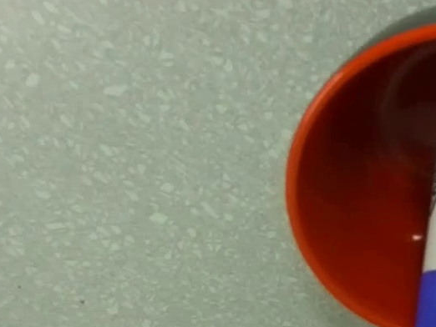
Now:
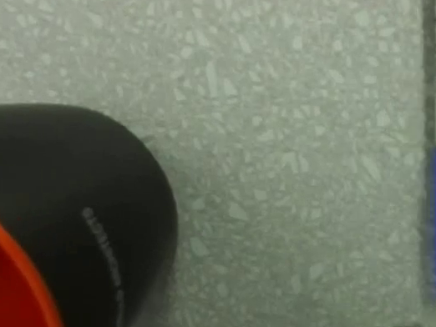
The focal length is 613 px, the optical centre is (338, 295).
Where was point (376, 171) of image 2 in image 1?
out of view
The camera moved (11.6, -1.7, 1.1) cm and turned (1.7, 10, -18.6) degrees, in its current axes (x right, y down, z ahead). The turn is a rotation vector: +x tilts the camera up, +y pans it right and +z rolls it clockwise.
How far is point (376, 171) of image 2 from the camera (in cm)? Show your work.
Same point in image 1: out of view, so can't triangulate
Depth by eye ~ 19.9 cm
